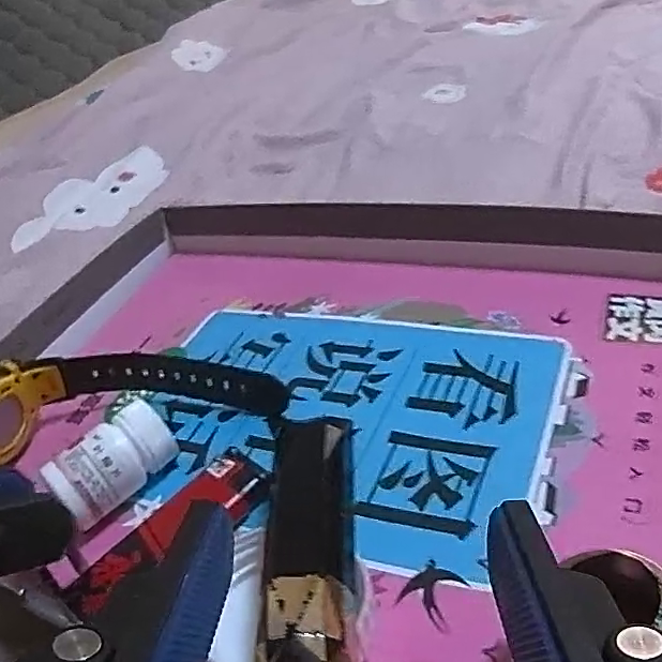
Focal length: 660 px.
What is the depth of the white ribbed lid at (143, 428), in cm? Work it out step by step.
Physical size: about 2.6 cm
Edges: (125, 404), (169, 463)
Size in pixels = sqrt((169 - 125)^2 + (463 - 404)^2) = 74 px
Depth = focal length * physical size / size in pixels = 660 * 2.6 / 74 = 23.2 cm
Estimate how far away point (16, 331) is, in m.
0.28
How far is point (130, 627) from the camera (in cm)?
8.1
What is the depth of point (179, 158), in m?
0.50
